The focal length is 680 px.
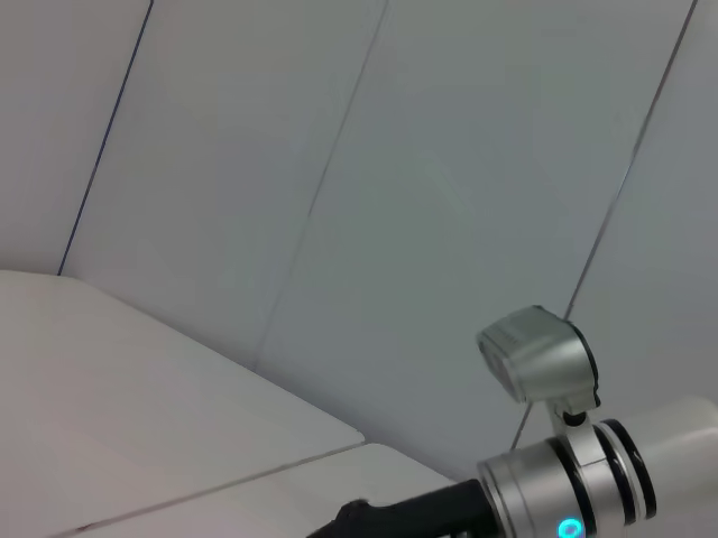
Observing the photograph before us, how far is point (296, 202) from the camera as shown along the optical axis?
0.98 metres

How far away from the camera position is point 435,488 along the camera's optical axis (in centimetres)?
80.3

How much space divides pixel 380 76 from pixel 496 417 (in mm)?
478

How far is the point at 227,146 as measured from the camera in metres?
1.03

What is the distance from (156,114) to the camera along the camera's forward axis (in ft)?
3.56

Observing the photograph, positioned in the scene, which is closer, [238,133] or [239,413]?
[239,413]

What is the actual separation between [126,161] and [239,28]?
280mm

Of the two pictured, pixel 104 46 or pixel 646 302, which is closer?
pixel 646 302

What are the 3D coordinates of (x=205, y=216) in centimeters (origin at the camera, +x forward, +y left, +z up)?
(104.0, 22.1, 8.6)

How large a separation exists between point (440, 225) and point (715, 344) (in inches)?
13.54

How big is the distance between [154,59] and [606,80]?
0.68 metres

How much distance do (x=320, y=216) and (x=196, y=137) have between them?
0.816 ft

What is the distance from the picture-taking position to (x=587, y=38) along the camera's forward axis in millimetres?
831

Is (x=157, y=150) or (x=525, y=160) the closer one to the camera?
(x=525, y=160)

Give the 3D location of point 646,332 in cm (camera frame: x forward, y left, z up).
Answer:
(78.9, -33.8, -6.8)

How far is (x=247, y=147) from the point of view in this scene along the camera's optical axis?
1017 mm

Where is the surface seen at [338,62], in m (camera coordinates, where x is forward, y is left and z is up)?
(0.964, 0.018, 0.297)

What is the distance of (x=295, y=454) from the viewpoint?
735 millimetres

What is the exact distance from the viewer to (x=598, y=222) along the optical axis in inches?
32.12

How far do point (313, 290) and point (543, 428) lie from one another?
35.4 cm

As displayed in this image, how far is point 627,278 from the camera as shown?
800 millimetres
